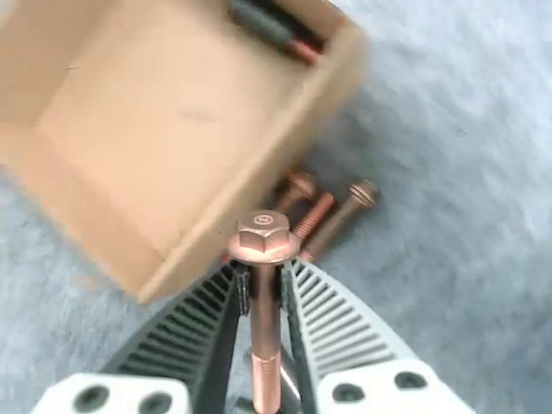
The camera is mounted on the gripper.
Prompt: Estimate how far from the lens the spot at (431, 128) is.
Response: 198 millimeters, roughly.

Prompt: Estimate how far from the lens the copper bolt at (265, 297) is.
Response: 123 millimeters, roughly.

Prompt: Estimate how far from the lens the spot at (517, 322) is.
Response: 185 millimeters, roughly.

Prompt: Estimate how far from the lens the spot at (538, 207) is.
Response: 186 millimeters, roughly.

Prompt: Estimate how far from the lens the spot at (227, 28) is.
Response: 222 millimeters, roughly.

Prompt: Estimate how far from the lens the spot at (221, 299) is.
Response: 113 millimeters, roughly.

